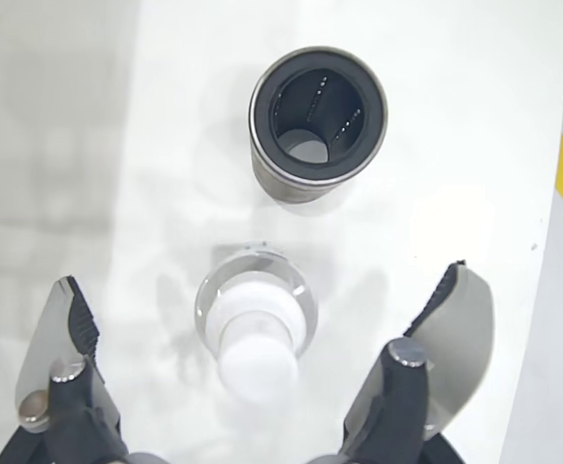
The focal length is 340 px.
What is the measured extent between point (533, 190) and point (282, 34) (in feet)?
0.560

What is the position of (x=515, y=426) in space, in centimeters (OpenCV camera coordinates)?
(54.5, 44.6, 74.4)

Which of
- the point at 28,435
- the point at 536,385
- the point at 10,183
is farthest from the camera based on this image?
the point at 536,385

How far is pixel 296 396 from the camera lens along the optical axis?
0.194m

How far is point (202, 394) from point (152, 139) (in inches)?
6.12

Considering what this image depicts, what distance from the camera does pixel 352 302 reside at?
0.641 ft

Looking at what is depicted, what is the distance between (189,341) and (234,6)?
19.7 cm

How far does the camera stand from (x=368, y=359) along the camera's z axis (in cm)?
19.6

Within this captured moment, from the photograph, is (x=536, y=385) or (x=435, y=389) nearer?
(x=435, y=389)

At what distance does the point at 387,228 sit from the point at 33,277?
215 millimetres

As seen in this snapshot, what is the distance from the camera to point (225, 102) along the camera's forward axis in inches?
7.59

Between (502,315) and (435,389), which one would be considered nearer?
(435,389)

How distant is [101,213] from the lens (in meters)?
0.190

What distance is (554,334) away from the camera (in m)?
0.751

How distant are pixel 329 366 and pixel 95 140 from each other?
19.4 cm

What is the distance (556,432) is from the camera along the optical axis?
745 mm

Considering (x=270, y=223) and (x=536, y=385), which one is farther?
(x=536, y=385)

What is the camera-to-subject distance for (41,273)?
0.188 metres

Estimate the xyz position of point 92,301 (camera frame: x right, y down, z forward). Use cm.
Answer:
(-11.6, 4.1, 18.9)

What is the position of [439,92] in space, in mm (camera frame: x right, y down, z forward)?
(89, -79, 197)

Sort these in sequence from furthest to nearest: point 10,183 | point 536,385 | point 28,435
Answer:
1. point 536,385
2. point 10,183
3. point 28,435

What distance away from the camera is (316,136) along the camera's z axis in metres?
0.193

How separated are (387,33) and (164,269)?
187 millimetres
